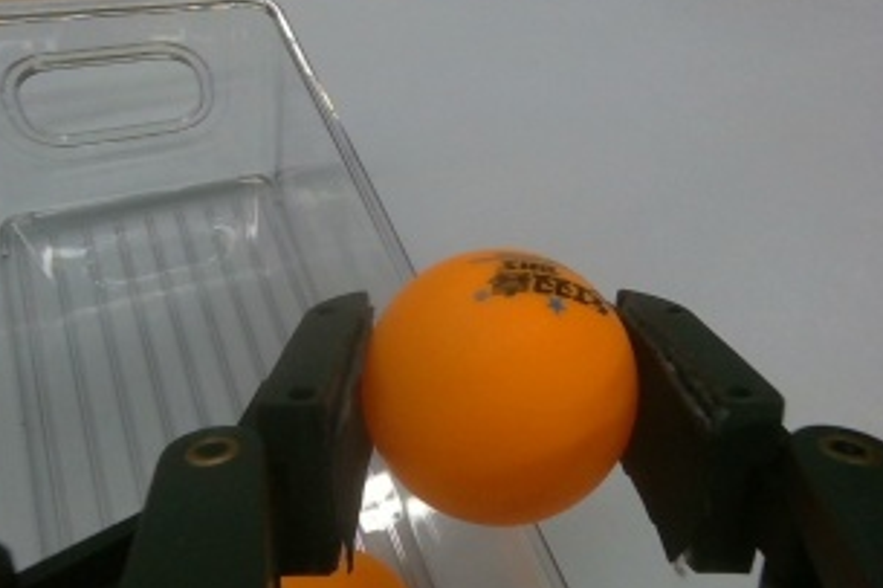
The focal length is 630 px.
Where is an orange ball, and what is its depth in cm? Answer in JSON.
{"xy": [502, 360], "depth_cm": 6.7}
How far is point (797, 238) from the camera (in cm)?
28.2
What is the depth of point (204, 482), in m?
0.06
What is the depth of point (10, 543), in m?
0.16
